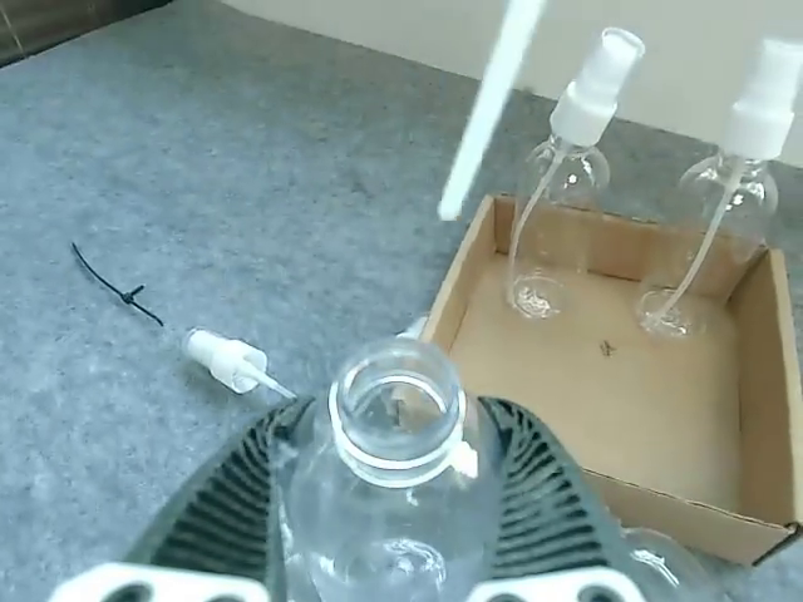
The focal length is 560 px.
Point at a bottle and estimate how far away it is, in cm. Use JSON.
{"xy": [567, 172], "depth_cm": 25.1}
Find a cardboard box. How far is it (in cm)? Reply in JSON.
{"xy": [681, 429], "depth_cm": 26.2}
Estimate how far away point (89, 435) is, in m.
0.269
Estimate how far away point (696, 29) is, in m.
0.396
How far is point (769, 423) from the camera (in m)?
0.234
